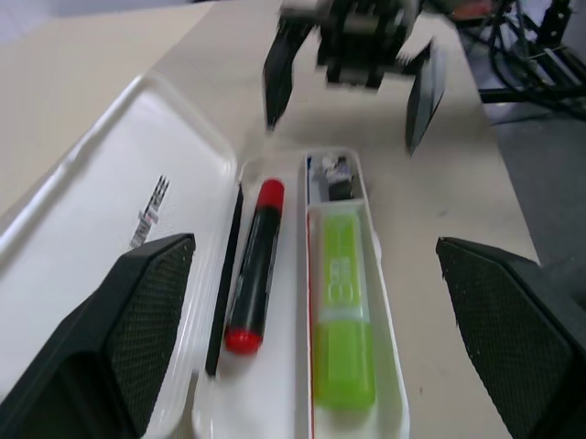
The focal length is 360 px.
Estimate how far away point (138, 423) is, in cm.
6.7
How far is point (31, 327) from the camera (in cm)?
12.3
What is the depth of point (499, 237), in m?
0.219
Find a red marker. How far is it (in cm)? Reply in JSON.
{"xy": [244, 328], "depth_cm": 17.1}
